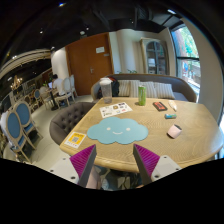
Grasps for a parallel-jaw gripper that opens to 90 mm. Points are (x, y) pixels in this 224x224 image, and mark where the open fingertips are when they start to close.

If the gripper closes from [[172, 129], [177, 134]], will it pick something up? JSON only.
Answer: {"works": false, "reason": "too_narrow"}

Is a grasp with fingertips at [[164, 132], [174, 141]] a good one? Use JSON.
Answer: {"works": false, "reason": "slips"}

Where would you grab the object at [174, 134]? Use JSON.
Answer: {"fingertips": [[169, 127], [180, 136]]}

